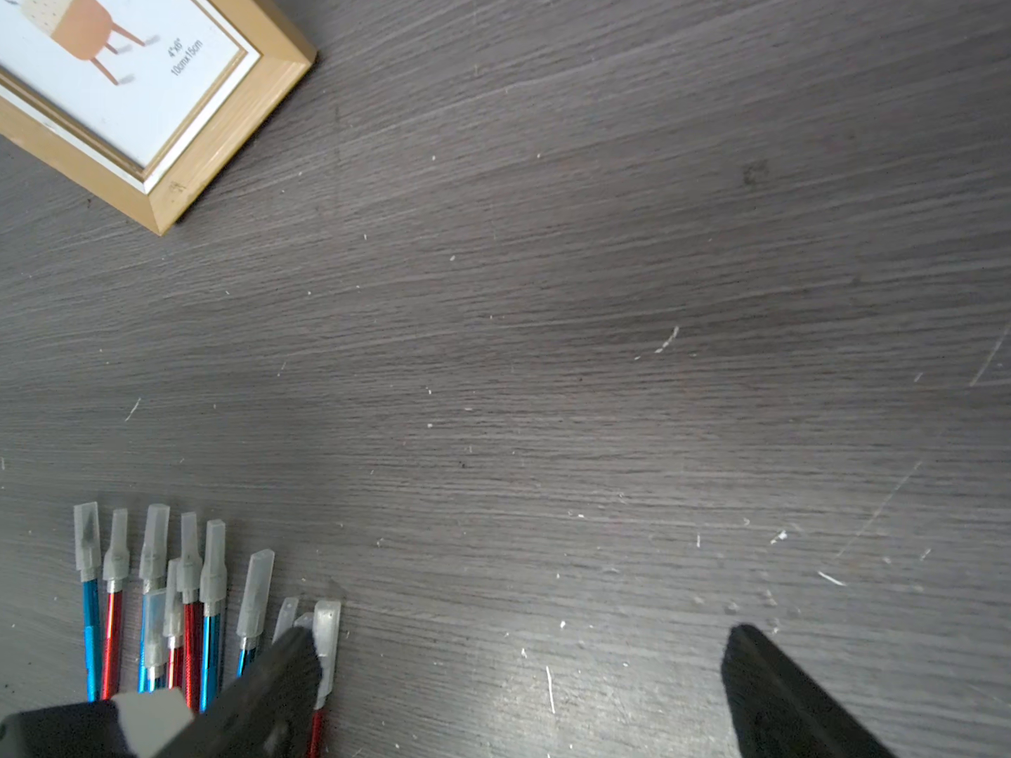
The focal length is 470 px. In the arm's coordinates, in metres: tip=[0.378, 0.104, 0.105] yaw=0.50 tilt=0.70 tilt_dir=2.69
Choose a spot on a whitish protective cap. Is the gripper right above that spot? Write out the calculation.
Whitish protective cap: at (261, 561)
Going straight down, the gripper lands at: (640, 545)
Error right in the image ≈ -0.203 m
Error up in the image ≈ -0.028 m
Image right, in the arm's axes = (cos(yaw), sin(yaw)) = (cos(0.50), sin(0.50)) = (0.878, 0.479)
Image up, in the arm's axes = (-sin(yaw), cos(yaw)) = (-0.479, 0.878)
Move = error right × image right + error up × image up = -0.203 × (0.878, 0.479) + (-0.028) × (-0.479, 0.878) = (-0.165, -0.122) m
Goal = tip + move = (0.378, 0.104) + (-0.165, -0.122) = (0.213, -0.018) m
Distance to move = √((-0.165)² + (-0.122)²) = 0.205 m
Lined up (within 0.02 m)? 0.205 ≥ 0.02, so no
